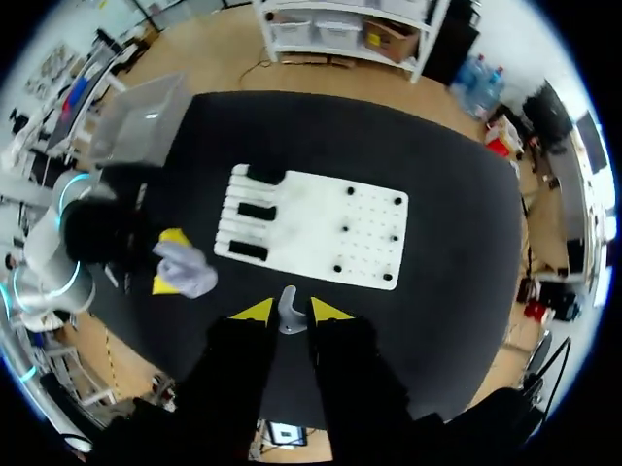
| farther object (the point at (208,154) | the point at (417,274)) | point at (208,154) |
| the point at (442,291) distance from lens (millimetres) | 281 |
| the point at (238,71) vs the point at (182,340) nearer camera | point at (182,340) |
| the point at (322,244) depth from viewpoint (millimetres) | 306 |
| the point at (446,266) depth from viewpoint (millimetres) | 286 |
